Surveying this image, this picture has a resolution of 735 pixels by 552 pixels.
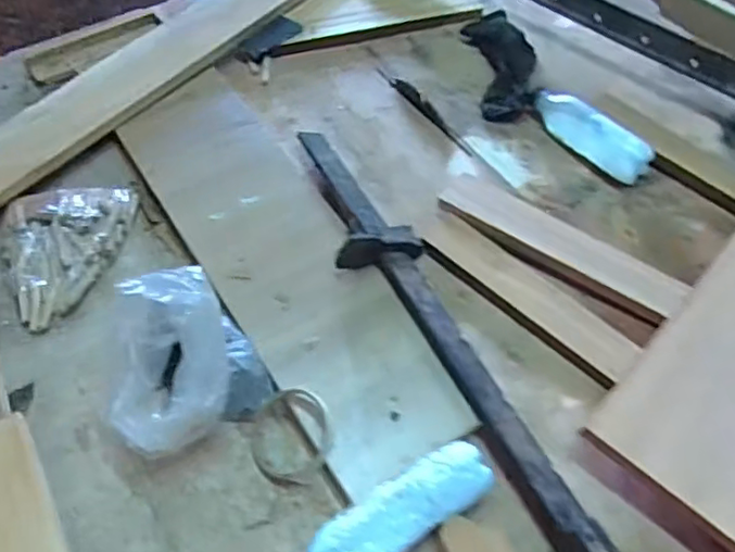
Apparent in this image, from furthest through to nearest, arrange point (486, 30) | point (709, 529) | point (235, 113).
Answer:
1. point (486, 30)
2. point (235, 113)
3. point (709, 529)

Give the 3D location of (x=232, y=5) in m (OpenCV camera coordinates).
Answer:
(-0.207, -0.417, 1.044)

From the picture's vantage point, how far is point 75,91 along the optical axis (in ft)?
3.079

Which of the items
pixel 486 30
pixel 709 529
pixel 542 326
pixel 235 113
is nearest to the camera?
pixel 709 529

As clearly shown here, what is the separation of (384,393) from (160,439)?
0.699 ft

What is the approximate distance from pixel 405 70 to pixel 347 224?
1.114ft

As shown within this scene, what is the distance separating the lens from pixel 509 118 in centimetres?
94.5

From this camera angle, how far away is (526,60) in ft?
3.241

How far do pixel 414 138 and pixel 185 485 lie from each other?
525 millimetres

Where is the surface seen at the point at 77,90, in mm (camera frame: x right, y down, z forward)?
(-398, -254, 938)

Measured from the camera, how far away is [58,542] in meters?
0.571

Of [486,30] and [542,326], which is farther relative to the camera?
[486,30]

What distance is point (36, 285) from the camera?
74.3 cm

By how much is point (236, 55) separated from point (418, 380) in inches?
23.17

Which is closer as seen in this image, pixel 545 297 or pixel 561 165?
pixel 545 297

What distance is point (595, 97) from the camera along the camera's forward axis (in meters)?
0.926

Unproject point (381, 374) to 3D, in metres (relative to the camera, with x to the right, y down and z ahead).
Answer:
(0.015, 0.100, 0.678)

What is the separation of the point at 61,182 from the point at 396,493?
568 millimetres

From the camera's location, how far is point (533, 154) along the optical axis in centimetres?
90.4

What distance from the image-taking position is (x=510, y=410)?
657 mm

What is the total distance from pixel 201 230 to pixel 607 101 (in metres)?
0.583

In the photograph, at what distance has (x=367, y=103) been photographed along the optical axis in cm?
94.8
